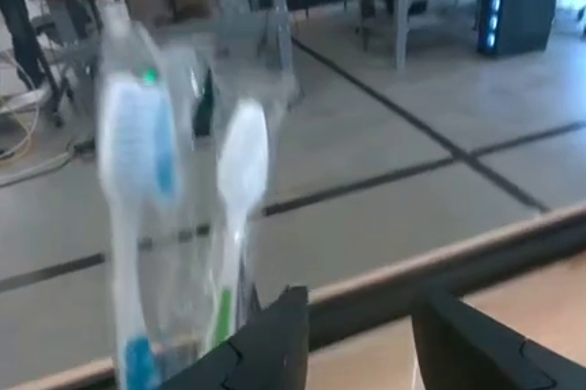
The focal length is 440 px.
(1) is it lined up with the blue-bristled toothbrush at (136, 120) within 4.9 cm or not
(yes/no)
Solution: no
